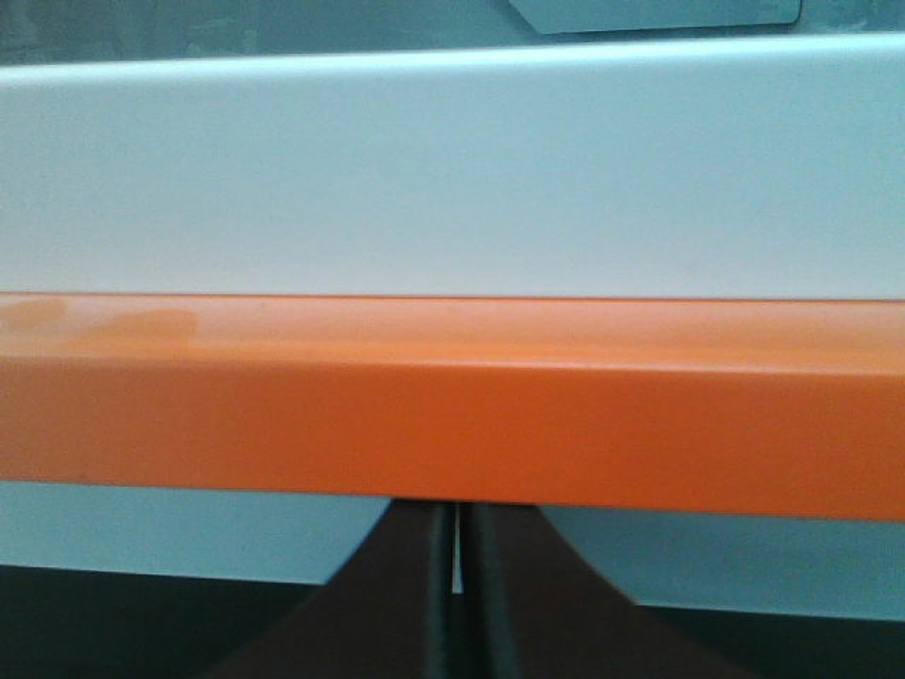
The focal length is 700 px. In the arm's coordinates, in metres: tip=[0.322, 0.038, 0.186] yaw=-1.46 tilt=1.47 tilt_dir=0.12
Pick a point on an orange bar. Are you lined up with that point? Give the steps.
Orange bar: at (453, 410)
Where the gripper would land if lowered straight down: (450, 490)
Error right in the picture ~ 0.002 m
Error up in the picture ~ -0.021 m (measured parallel to the ground, though from here the point appears above the landing spot)
Picture right, in the arm's axes = (cos(yaw), sin(yaw)) = (cos(-1.46), sin(-1.46)) = (0.111, -0.994)
Picture up, in the arm's axes = (-sin(yaw), cos(yaw)) = (0.994, 0.111)
Move = error right * picture right + error up * picture up = 0.002 * (0.111, -0.994) + (-0.021) * (0.994, 0.111) = (-0.021, -0.004) m
Goal = tip + move = (0.322, 0.038) + (-0.021, -0.004) = (0.301, 0.034) m
Length of the move = sqrt((-0.021)**2 + (-0.004)**2) = 0.021 m
Lined up (within 0.02 m)? 0.021 >= 0.02, so no
